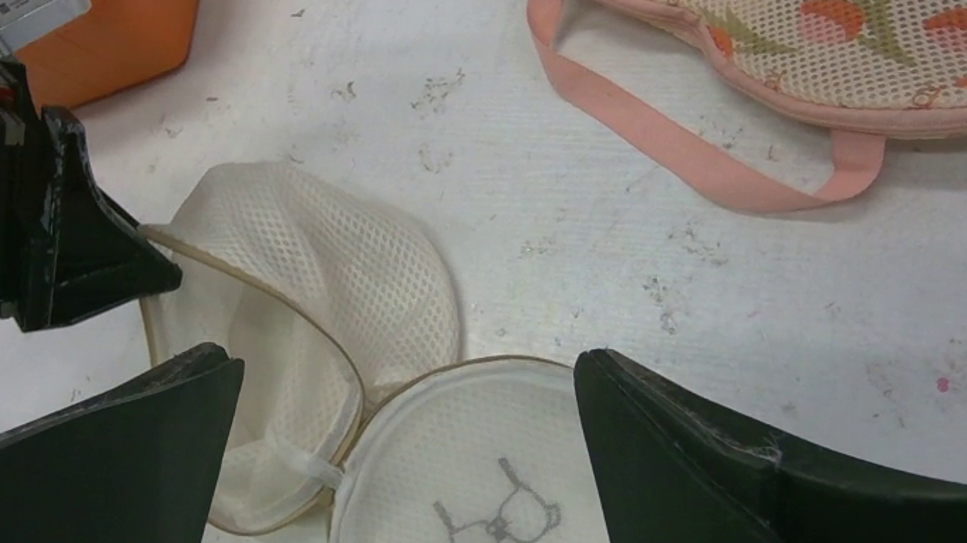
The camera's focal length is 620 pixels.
Prompt: Dragging the bag seen at 860,33 to the right in the image: toward the centre or away from the centre?
A: toward the centre
B: away from the centre
Response: B: away from the centre

Prompt: Pushing the bag seen at 860,33 leftward: does that bring it nearer the image centre?
A: no
B: yes
Response: B: yes

Prompt: If the gripper pushed the pink strap seen at 722,178 sideways away from itself, which way would the pink strap seen at 722,178 slide, right or left, from the camera's view?
A: right
B: left
Response: A: right

